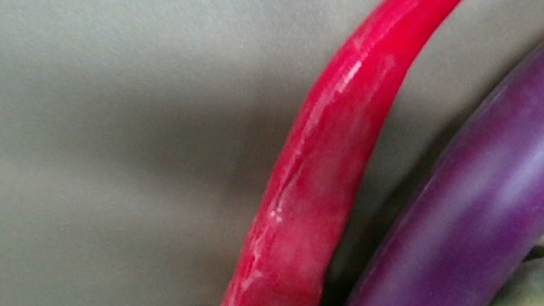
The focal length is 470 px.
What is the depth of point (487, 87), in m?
0.16
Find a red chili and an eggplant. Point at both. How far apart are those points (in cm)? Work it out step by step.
Red chili: pixel (270, 304), depth ≈ 14.2 cm
Eggplant: pixel (538, 138), depth ≈ 12.3 cm
Difference across the image ≈ 8.8 cm
Depth difference = 14.2 - 12.3 = 1.9 cm
Straight-line distance = √(difference across the image² + depth difference²) = √(8.8² + 1.9²) = 9.0 cm
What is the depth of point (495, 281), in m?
0.14
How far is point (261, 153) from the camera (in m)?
0.15
